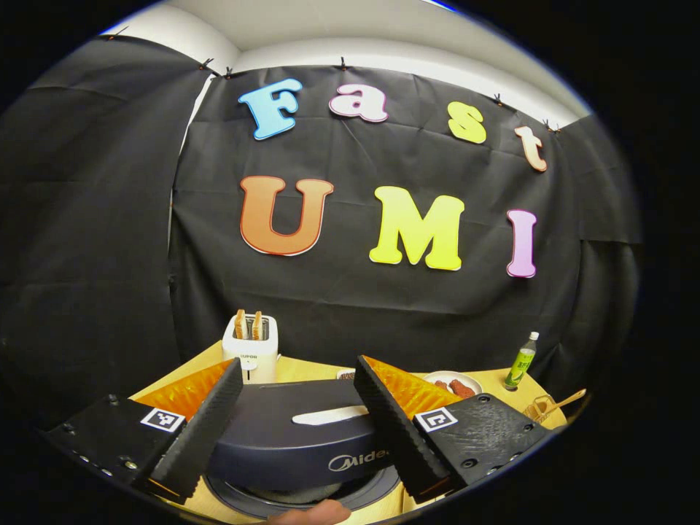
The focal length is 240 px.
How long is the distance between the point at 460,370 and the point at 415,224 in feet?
2.30

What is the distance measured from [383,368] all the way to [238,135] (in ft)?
2.93

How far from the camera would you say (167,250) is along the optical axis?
24.93 inches

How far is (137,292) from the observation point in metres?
0.52

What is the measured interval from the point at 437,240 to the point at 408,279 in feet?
0.57

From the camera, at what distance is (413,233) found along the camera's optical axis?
2.347 feet

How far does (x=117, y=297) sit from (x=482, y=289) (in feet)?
4.04

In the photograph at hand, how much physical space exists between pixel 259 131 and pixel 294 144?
15.5cm

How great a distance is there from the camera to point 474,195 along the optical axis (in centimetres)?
71.4

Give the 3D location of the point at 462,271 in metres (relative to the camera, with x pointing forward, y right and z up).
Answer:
(0.737, 0.393, -0.034)

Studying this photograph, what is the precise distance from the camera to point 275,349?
425 mm

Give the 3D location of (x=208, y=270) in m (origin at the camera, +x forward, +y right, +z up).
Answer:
(0.663, -0.460, -0.031)

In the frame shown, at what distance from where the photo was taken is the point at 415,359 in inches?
30.12

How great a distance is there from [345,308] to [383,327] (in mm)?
151

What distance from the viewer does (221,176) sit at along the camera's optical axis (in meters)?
0.66

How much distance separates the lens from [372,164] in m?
0.70

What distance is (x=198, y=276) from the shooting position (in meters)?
0.69

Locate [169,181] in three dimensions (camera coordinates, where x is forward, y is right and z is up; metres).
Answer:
(0.590, -0.618, 0.336)
